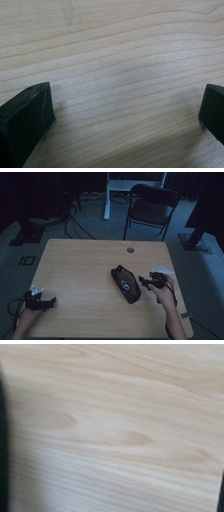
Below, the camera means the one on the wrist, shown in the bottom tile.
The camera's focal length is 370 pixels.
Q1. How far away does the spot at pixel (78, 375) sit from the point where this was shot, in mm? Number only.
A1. 267

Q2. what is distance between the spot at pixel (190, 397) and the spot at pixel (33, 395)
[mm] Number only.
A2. 106

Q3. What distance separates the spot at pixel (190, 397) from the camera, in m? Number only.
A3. 0.249

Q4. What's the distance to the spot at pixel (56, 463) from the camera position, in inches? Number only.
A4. 8.6

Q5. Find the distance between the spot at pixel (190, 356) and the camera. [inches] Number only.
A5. 10.8

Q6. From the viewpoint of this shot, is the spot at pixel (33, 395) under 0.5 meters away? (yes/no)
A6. Yes.

